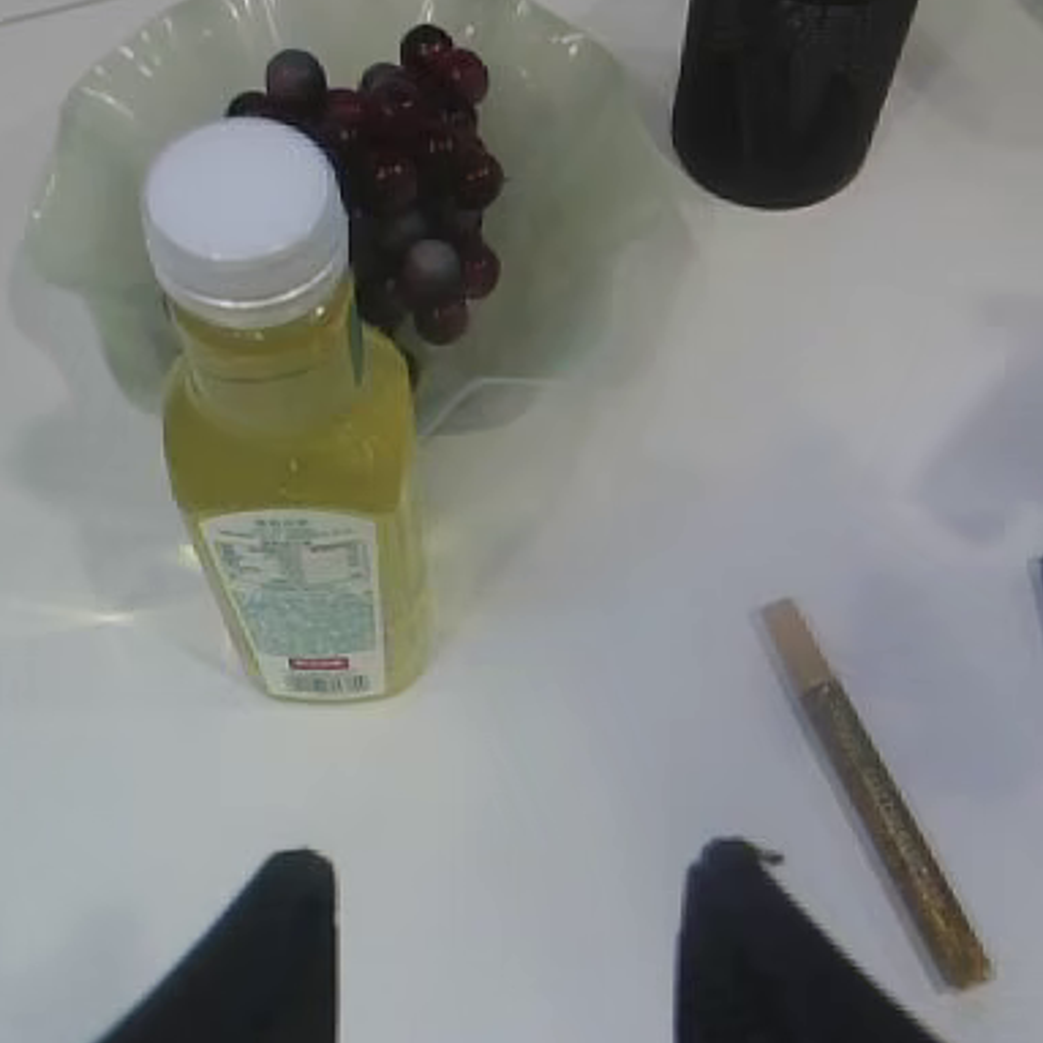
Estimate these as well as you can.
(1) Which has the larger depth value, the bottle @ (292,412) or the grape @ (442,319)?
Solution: the grape
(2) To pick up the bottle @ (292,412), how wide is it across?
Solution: approximately 59 mm
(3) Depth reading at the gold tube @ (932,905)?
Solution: approximately 395 mm
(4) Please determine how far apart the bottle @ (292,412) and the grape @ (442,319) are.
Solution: approximately 154 mm
